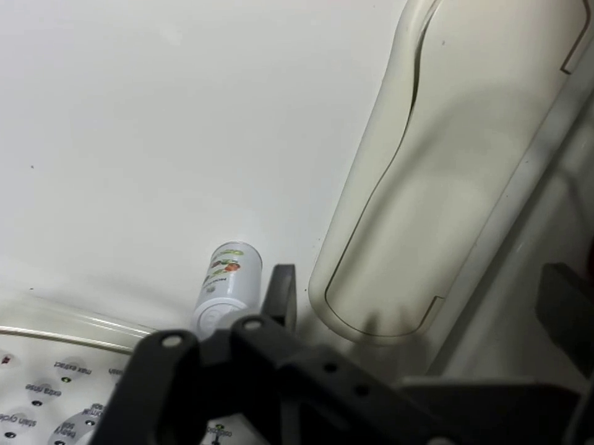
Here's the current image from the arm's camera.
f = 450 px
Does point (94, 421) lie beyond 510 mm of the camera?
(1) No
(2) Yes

1

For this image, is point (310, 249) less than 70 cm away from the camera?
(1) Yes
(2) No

1

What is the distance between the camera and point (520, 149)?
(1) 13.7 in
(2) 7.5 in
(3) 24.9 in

1

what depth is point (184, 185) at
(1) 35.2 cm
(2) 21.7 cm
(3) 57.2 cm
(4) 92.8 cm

1

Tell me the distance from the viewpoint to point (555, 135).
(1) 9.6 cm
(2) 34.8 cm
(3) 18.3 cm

2

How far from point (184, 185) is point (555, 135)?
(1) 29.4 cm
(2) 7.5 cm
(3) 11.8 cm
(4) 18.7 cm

1

